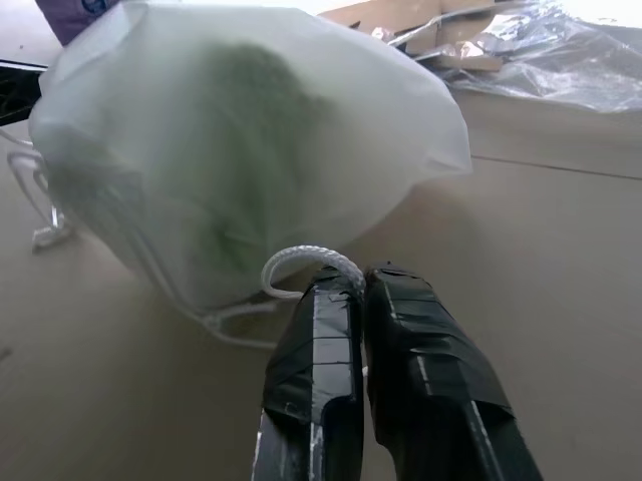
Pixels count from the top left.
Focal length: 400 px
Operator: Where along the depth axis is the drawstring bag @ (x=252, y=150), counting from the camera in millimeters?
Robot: approx. 151 mm
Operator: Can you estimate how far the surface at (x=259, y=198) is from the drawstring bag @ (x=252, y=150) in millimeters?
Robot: approx. 19 mm
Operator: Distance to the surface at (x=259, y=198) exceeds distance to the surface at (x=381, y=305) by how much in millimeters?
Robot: approx. 82 mm
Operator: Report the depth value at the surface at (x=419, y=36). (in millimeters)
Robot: approx. 289 mm
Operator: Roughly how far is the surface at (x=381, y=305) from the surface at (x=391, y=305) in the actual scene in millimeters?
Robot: approx. 3 mm
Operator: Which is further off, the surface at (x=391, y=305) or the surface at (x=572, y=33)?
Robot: the surface at (x=572, y=33)
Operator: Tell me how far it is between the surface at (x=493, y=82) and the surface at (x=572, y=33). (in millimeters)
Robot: approx. 67 mm
